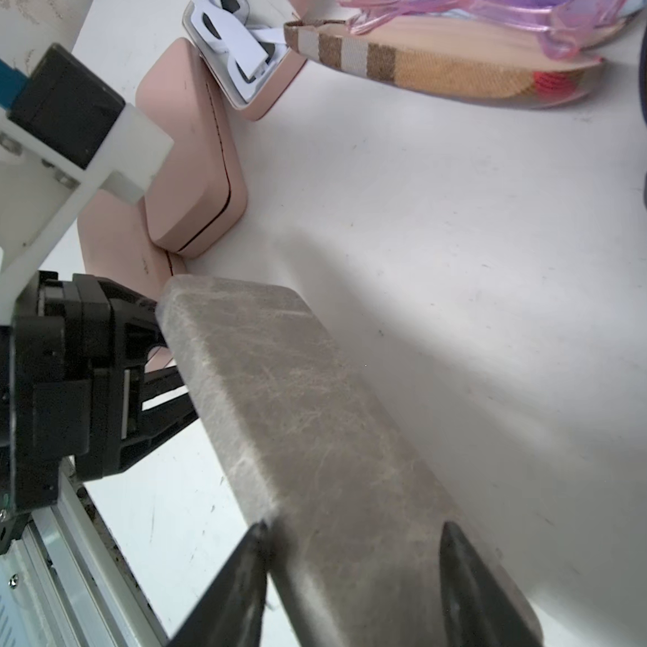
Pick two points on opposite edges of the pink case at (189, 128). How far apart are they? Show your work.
True span ≈ 16.3 cm
Endpoints: (181, 38), (201, 253)
Span in the image = √((201 - 181)² + (253 - 38)²) = 216 px
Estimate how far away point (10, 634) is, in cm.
29.5
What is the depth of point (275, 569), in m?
0.089
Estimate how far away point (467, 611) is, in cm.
7.0
